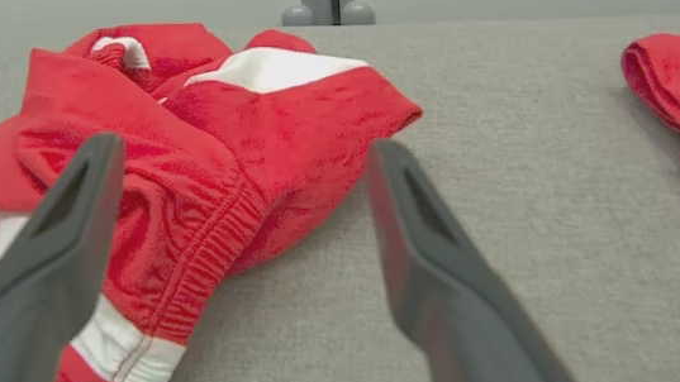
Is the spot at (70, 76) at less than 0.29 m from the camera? Yep
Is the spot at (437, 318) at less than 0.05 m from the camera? Nope
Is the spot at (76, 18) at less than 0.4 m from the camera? Nope
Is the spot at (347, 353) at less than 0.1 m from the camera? Nope
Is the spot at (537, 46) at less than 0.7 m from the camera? Yep
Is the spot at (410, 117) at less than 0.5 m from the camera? Yep
